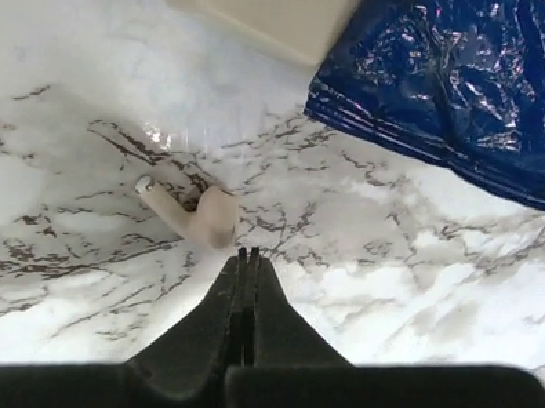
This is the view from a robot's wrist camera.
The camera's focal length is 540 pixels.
**Tell me the distance from the viewpoint to the surface at x=28, y=149. Give it in centimeters. A rough figure will do. Say it as you would aloud.**
Thirteen centimetres

**How much distance separates the camera from the surface at x=145, y=3? Give it in centimeters. A rough figure will do. Say it as you would aloud.**
Thirteen centimetres

**How far from the camera would you say the surface at x=83, y=55 is? Give it in centimeters. A rough figure will do. Say it as you would aloud.**
Thirteen centimetres

**depth check: the surface at x=264, y=75 beyond the surface at x=324, y=217? (Y/N)**
N

**Give me the depth of the surface at x=512, y=403. Give it in centimeters. A rough figure will do. Say it as you would aloud.**
Three centimetres

